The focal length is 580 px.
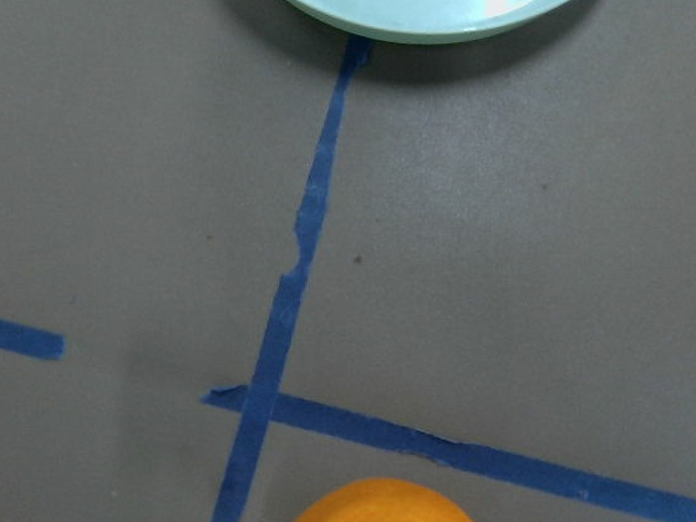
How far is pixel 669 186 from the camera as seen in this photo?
0.713 ft

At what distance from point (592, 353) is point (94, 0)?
23.3cm

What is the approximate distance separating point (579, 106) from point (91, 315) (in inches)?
7.76

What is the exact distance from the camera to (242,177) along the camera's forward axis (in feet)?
0.704

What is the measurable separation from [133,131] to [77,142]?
0.021 meters

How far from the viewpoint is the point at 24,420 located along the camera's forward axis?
7.68 inches

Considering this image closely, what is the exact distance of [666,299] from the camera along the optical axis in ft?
0.683

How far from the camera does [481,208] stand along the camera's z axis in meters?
0.214

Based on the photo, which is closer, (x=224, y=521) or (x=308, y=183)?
(x=224, y=521)

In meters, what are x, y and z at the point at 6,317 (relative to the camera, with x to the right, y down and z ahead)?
(-0.122, 0.020, 0.202)

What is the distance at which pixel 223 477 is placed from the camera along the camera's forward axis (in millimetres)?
192

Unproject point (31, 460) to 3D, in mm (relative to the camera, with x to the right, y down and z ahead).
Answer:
(-108, 68, 192)

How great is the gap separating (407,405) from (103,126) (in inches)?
6.02

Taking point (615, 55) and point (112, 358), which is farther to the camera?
point (615, 55)

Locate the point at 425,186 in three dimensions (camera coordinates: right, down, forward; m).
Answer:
(0.029, -0.028, 0.215)

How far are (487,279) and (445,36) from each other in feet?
0.296

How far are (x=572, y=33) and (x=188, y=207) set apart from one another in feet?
0.536

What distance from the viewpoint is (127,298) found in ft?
0.670

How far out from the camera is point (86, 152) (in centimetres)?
21.5

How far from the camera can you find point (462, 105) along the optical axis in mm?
222
